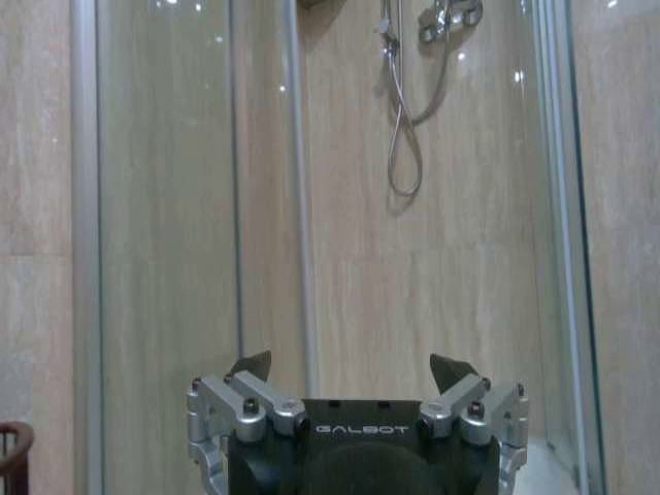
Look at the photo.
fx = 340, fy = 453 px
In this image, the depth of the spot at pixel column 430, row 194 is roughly 120 centimeters.
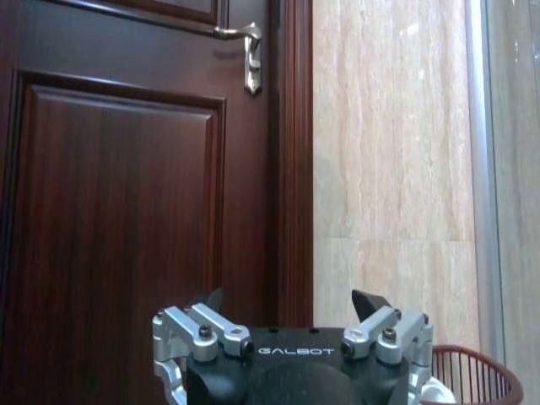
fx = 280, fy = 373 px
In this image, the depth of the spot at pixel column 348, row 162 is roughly 67 centimeters.
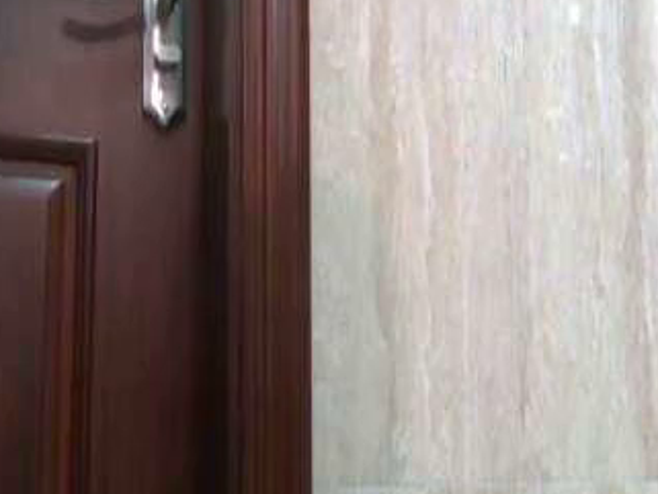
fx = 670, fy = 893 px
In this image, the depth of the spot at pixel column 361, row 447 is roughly 64 centimeters.
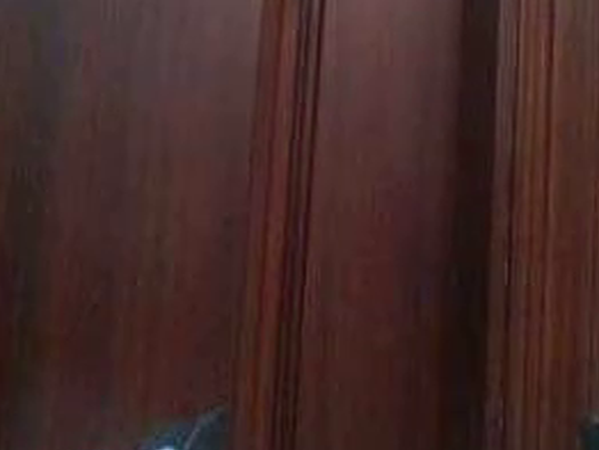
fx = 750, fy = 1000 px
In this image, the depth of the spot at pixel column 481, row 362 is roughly 49 centimeters.
